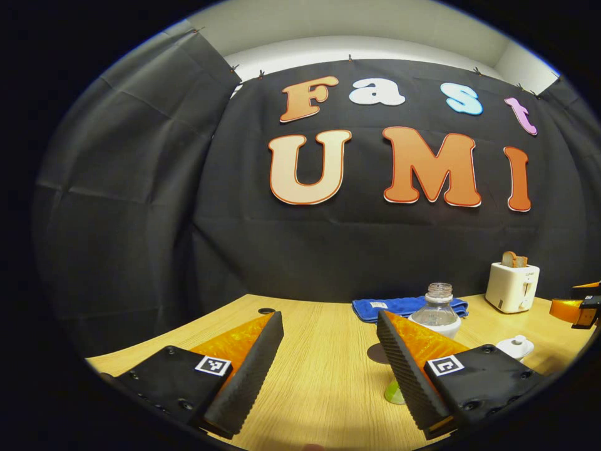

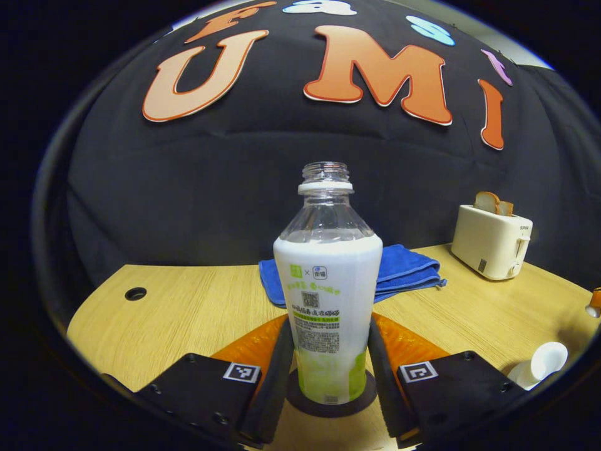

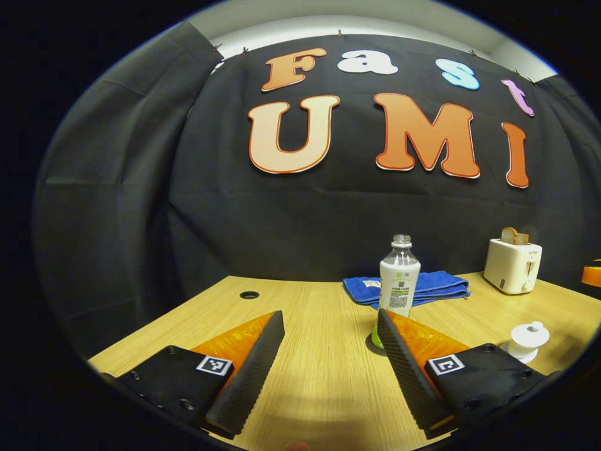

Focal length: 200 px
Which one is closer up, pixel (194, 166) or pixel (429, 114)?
Out of pixel (194, 166) and pixel (429, 114), closest to the camera is pixel (429, 114).
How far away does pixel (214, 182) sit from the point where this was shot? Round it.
From the viewpoint of this photo, pixel (214, 182) is 65 cm away.
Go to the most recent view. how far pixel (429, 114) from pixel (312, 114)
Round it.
The distance from pixel (429, 114) to pixel (312, 114) is 39 cm.
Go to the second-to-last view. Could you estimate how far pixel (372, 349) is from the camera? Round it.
The distance between the camera and pixel (372, 349) comes out to 9 cm.
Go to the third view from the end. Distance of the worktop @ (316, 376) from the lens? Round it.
The worktop @ (316, 376) lies at roughly 24 cm from the camera.
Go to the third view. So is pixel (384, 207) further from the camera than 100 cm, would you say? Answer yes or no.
No
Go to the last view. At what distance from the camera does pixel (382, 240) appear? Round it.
The distance between the camera and pixel (382, 240) comes out to 56 cm.
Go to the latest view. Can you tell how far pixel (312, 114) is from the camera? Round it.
The depth of pixel (312, 114) is 55 cm.
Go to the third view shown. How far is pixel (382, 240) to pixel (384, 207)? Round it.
Taking depth into account, pixel (382, 240) and pixel (384, 207) are 12 cm apart.
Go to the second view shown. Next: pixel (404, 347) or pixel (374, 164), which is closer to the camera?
Of pixel (404, 347) and pixel (374, 164), the camera is closer to pixel (404, 347).
